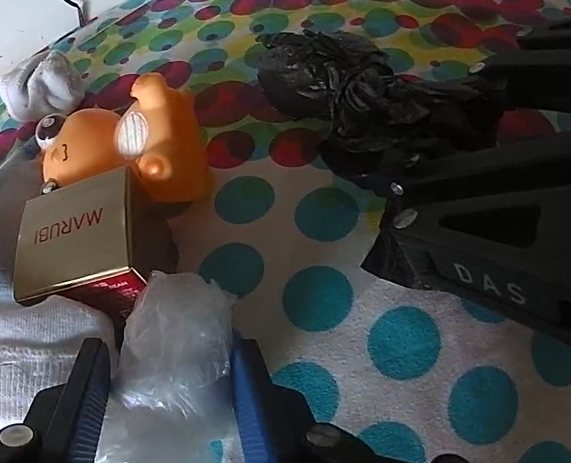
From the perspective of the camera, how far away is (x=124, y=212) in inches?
5.20

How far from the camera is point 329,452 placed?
0.075 m

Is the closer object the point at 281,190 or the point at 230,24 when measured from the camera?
the point at 281,190

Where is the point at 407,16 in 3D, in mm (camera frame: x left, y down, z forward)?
(-78, -124, 234)

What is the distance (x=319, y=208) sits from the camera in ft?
0.573

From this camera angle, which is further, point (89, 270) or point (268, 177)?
point (268, 177)

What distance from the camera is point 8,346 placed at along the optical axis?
0.354 ft

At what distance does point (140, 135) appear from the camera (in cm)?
15.2

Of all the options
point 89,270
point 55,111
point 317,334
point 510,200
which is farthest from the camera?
point 55,111

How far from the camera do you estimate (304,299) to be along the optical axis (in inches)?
6.11

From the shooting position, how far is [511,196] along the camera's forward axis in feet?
0.295

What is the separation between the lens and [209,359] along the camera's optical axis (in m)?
0.112

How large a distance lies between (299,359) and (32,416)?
0.289 ft

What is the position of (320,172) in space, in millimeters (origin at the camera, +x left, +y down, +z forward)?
(-15, -24, 184)

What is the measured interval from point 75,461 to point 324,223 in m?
0.125

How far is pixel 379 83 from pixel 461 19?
128mm

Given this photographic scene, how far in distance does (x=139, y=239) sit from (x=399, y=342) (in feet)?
0.300

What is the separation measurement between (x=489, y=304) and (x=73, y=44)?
326 mm

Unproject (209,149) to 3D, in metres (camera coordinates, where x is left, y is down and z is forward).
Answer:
(0.034, -0.038, 0.202)

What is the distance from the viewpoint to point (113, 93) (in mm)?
245

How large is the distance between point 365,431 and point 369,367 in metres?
0.021

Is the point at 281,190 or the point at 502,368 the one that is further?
the point at 281,190

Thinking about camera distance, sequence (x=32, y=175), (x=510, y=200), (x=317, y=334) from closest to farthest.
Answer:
1. (x=510, y=200)
2. (x=317, y=334)
3. (x=32, y=175)
